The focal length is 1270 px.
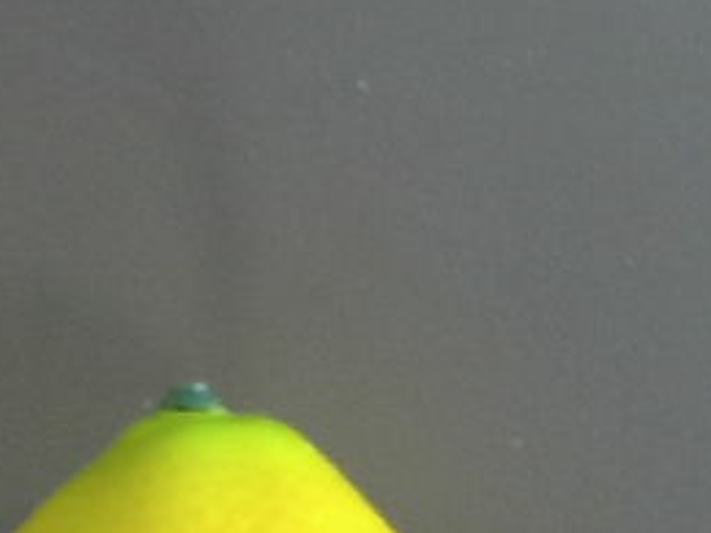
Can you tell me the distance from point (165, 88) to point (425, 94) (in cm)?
3.6

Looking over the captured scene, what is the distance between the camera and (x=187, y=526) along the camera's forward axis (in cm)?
12.3

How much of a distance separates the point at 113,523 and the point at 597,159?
91mm

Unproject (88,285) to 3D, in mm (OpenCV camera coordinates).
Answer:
(-36, 3, 171)

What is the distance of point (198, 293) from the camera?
173 mm

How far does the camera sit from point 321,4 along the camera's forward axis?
17.7 cm

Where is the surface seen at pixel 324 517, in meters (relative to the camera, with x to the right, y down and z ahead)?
(-0.003, 0.026, 0.129)

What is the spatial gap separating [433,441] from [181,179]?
0.164 ft

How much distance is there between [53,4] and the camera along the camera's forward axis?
0.17 meters

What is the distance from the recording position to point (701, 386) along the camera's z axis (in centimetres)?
18.4

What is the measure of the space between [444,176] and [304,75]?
0.02 meters

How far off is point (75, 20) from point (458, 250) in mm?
61

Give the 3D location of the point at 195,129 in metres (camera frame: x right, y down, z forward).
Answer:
(-0.022, -0.019, 0.174)

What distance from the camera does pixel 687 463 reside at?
0.18 metres

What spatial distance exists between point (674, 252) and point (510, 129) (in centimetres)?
2.8

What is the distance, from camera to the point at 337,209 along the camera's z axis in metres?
0.18

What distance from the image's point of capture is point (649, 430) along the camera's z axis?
0.18 m

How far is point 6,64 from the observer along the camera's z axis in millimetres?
170
